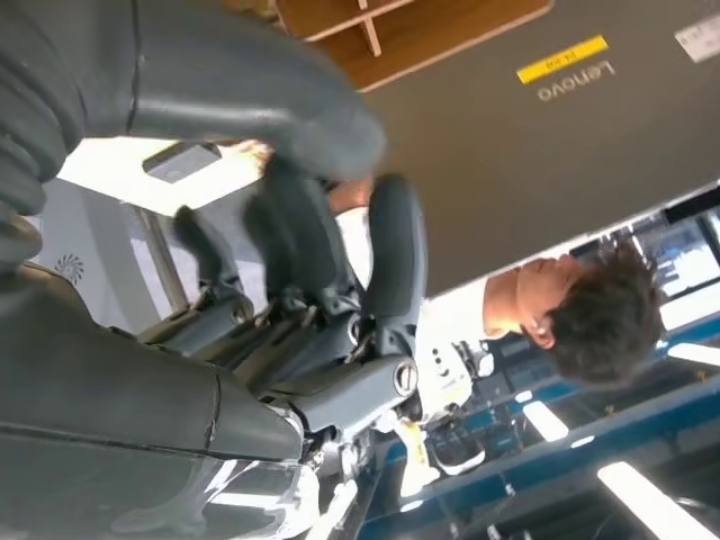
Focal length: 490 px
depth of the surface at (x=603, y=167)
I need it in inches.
14.0 in
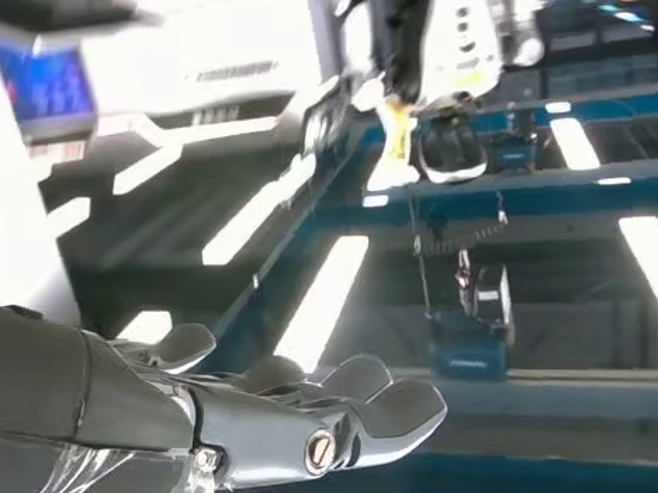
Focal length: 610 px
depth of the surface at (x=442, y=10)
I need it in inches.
70.0 in
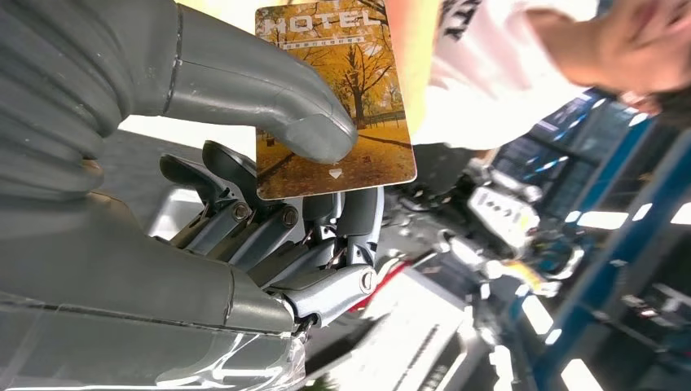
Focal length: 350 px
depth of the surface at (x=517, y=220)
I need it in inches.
74.9 in
